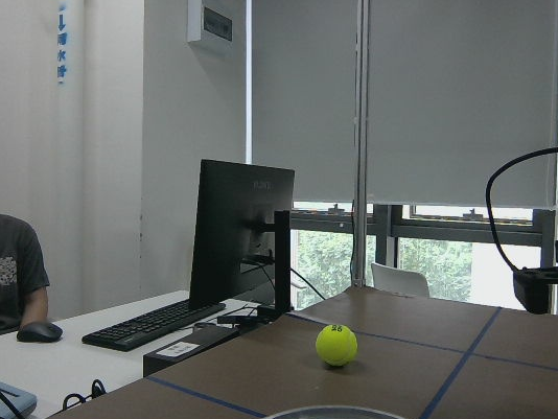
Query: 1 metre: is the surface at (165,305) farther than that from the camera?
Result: Yep.
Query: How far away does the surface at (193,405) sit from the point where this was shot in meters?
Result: 0.66
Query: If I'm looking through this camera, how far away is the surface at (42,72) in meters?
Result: 2.49
